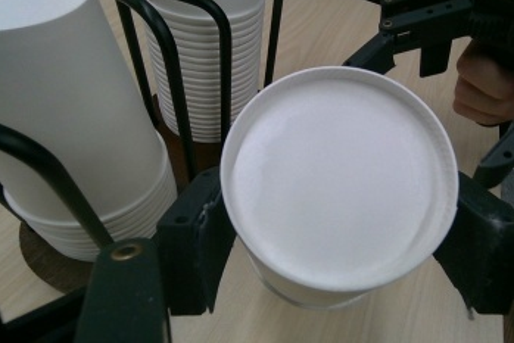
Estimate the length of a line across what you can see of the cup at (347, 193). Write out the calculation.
Physical span ≈ 5.3 cm
Edges: (286, 75), (392, 281)
Span in the image = √((392 − 286)² + (281 − 75)²) = 232 px
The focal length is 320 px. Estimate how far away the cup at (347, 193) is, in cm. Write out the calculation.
Distance from the camera = focal length × physical span / span in the image = 320 × 5.3 / 232 = 7.3 cm
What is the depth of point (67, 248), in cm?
16.2
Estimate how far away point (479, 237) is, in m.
0.072
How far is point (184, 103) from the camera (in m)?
0.158
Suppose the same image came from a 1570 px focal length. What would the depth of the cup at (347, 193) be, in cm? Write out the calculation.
Distance from the camera = focal length × physical span / span in the image = 1570 × 5.3 / 232 = 35.9 cm
